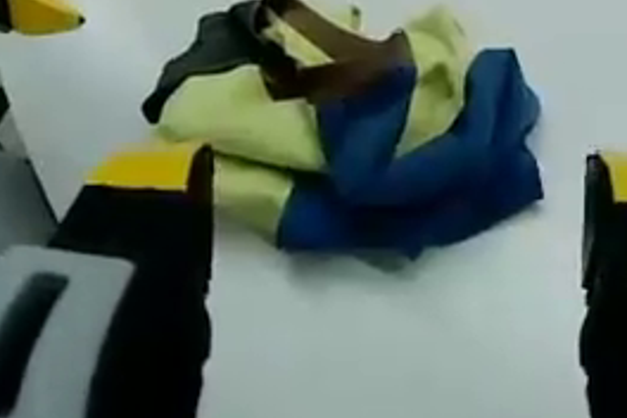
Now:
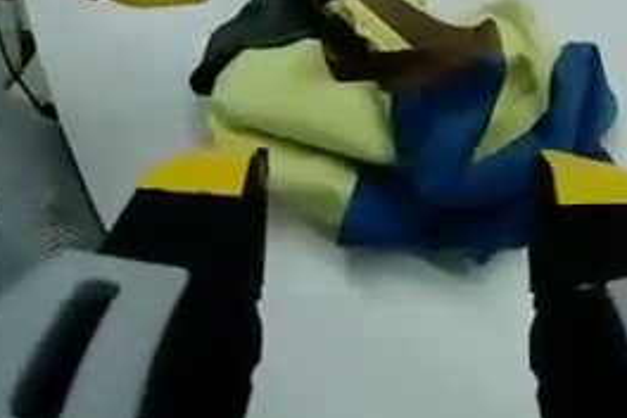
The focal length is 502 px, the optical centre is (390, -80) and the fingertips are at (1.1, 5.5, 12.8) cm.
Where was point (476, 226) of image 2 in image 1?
[402, 224]
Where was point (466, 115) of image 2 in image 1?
[380, 119]
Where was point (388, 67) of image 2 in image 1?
[310, 81]
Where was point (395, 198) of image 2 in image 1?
[327, 201]
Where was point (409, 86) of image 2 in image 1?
[329, 98]
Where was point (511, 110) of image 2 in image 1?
[431, 114]
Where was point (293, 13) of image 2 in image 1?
[235, 42]
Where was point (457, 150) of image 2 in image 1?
[372, 152]
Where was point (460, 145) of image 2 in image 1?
[375, 147]
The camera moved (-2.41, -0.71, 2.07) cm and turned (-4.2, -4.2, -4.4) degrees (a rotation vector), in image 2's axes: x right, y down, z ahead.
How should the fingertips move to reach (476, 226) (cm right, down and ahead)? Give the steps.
Match in image 1: (402, 224)
Lens distortion: too large to triangulate
Depth by eye ≈ 17.0 cm
Right of the camera ≈ 3.4 cm
Down from the camera ≈ 12.1 cm
Offset = (right, down, depth) - fingertips = (3.4, 12.1, 17.0) - (1.1, 5.5, 12.8) = (2.3, 6.6, 4.2) cm
If I closed now, would that point be between the fingertips? no
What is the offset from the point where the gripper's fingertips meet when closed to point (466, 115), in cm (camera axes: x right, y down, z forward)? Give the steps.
Match in image 1: (380, 119)
Lens distortion: too large to triangulate
Depth by eye ≈ 18.2 cm
Right of the camera ≈ 2.9 cm
Down from the camera ≈ 7.5 cm
Offset = (right, down, depth) - fingertips = (2.9, 7.5, 18.2) - (1.1, 5.5, 12.8) = (1.8, 2.0, 5.4) cm
If I closed now, would that point be between the fingertips? no
